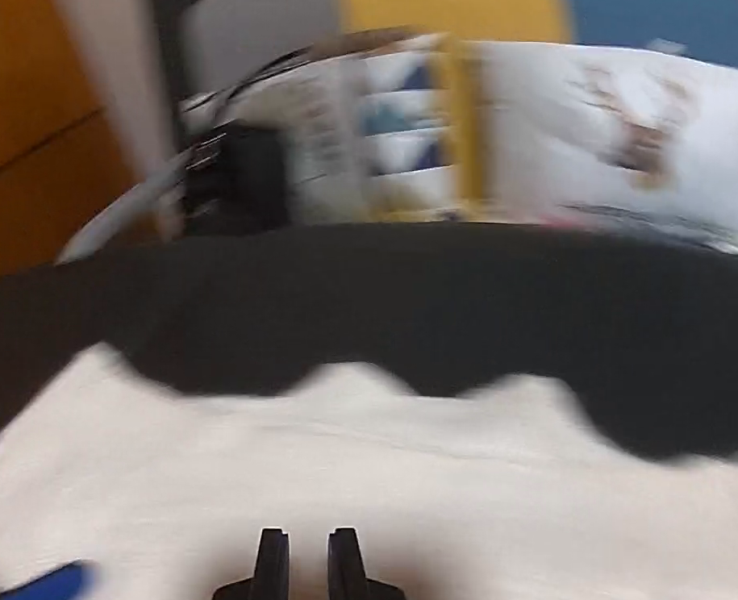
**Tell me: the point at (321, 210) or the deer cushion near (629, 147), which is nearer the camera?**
deer cushion near (629, 147)

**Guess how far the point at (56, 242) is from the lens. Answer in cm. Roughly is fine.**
118

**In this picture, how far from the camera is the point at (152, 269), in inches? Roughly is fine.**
19

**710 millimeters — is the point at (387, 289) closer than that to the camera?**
Yes

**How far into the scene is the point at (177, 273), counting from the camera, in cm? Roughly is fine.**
46

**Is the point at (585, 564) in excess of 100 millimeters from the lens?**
Yes

